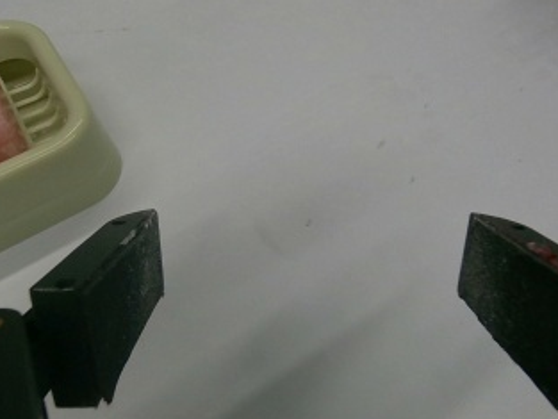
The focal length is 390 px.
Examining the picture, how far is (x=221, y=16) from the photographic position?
220 mm

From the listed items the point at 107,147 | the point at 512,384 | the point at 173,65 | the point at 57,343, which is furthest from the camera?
the point at 173,65

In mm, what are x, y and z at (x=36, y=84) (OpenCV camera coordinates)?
(-106, -55, 166)

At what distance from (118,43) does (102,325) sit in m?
0.184

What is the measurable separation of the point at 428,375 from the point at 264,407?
5.5cm

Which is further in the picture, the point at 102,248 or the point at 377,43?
the point at 377,43

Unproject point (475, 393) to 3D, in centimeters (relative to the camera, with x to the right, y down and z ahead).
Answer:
(6.4, 6.0, 12.7)

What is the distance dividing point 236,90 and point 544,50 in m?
0.174

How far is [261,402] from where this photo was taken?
0.123m

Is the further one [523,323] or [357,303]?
[357,303]

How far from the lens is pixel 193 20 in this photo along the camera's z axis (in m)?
0.217

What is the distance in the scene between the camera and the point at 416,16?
0.745 ft

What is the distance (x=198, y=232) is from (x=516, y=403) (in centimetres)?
12.4

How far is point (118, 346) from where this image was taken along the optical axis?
7.3 centimetres

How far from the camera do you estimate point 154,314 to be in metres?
0.135

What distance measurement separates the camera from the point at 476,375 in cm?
12.9

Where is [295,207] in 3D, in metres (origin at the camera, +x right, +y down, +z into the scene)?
(0.007, -0.001, 0.159)

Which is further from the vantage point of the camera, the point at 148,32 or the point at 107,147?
the point at 148,32

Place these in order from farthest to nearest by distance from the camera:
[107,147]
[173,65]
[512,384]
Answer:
1. [173,65]
2. [107,147]
3. [512,384]

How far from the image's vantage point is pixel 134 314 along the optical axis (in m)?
0.080

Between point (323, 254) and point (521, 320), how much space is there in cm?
7.9

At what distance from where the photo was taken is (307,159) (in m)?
0.172

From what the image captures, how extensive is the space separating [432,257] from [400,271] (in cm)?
1.5
